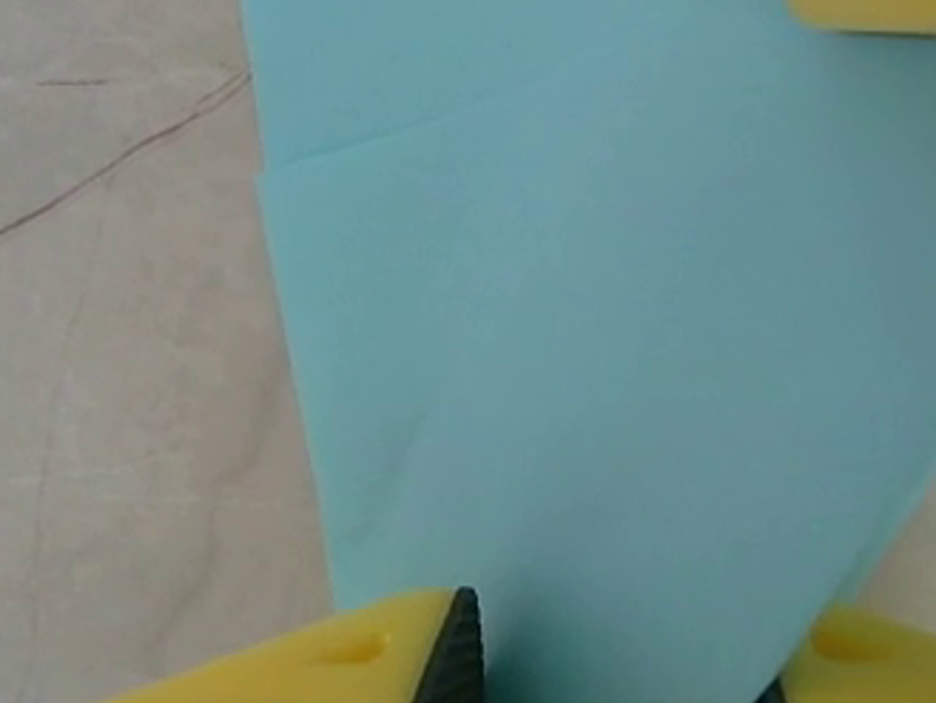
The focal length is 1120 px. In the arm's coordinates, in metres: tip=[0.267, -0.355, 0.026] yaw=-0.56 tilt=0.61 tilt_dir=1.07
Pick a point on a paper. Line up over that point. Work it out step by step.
Paper: at (658, 271)
Going straight down, the gripper lands at: (599, 647)
Error right in the image ≈ 0.006 m
Error up in the image ≈ 0.031 m
Image right, in the arm's axes = (cos(yaw), sin(yaw)) = (cos(-0.56), sin(-0.56)) = (0.847, -0.531)
Image up, in the arm's axes = (-sin(yaw), cos(yaw)) = (0.531, 0.847)
Move = error right · image right + error up · image up = 0.006 · (0.847, -0.531) + 0.031 · (0.531, 0.847) = (0.022, 0.023) m
New position = tip + move = (0.267, -0.355) + (0.022, 0.023) = (0.289, -0.332) m
Length of the move = √(0.022² + 0.023²) = 0.032 m
Lined up to begin with (within 0.02 m)? 0.032 ≥ 0.02, so no
